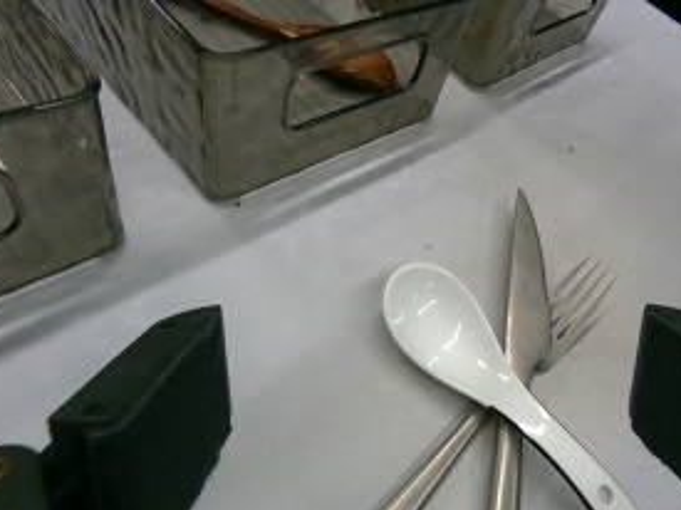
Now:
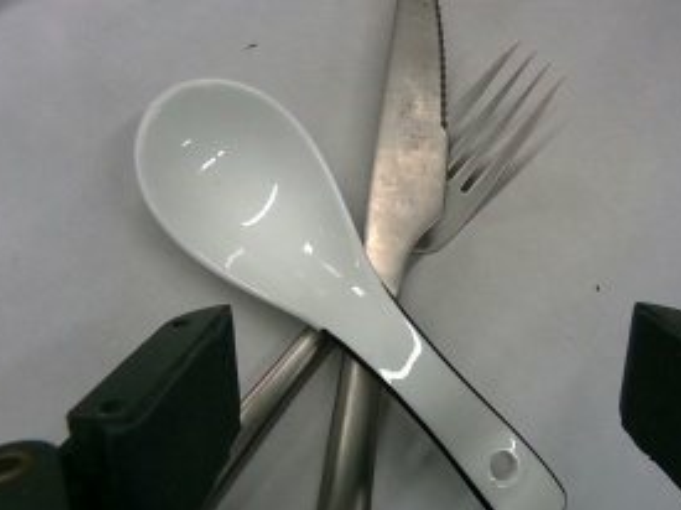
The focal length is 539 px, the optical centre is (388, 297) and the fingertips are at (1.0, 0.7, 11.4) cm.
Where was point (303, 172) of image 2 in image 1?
[472, 318]
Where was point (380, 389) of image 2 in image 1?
[522, 446]
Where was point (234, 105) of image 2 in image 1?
[435, 278]
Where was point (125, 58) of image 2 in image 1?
[360, 249]
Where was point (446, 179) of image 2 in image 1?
[550, 328]
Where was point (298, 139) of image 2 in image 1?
[468, 299]
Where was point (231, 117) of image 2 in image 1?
[433, 285]
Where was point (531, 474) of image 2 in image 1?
[622, 503]
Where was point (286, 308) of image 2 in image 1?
[464, 392]
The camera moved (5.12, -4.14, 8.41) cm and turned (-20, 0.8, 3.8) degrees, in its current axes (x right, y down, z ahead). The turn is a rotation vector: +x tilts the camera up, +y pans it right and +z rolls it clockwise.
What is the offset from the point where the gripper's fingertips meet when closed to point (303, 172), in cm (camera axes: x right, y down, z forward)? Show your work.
Same point in image 1: (472, 318)
Lens distortion: small
With the camera's turn undone = (472, 318) rotated by (20, -0.8, -3.8) degrees = (463, 119)
Shift in x = 463 - 303 = 160 px
Pixels from centre = 463 - 388 = 75 px
Depth = (focal length * move right - pixels from centre * move ahead) / shift = (539 * 5.12 - 75 * 8.41) / 160 = (2759.68 - 630.75) / 160 = 2128.93 / 160 = 13.3 cm
Right of the camera = (x - centre x) * depth / focal length = (303 - 388) * 13.3 / 539 = -2.1 cm
Down from the camera = (y - centre y) * depth / focal length = (172 - 297) * 13.3 / 539 = -3.1 cm
Offset = (right, down, depth) - fingertips = (-2.1, -3.1, 13.3) - (1.0, 0.7, 11.4) = (-3.1, -3.8, 1.9) cm
Would the fingertips close on that exact spot? no
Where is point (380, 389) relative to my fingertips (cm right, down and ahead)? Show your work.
Same point in image 1: (522, 446)
Lens distortion: small
With the camera's turn undone = (522, 446) rotated by (20, -0.8, -3.8) degrees = (513, 246)
Shift in y = 246 - 389 = -143 px
Pixels from centre = 246 - 297 = -51 px
Depth = (focal length * move down - pixels from centre * move ahead) / shift = (539 * (-4.14) - (-51) * 8.41) / (-143) = (-2231.46 - (-428.91)) / (-143) = -1802.55 / (-143) = 12.6 cm
Right of the camera = (x - centre x) * depth / focal length = (380 - 388) * 12.6 / 539 = -0.2 cm
Down from the camera = (y - centre y) * depth / focal length = (389 - 297) * 12.6 / 539 = 2.2 cm
Offset = (right, down, depth) - fingertips = (-0.2, 2.2, 12.6) - (1.0, 0.7, 11.4) = (-1.2, 1.5, 1.2) cm
Would the fingertips close on that exact spot? maybe
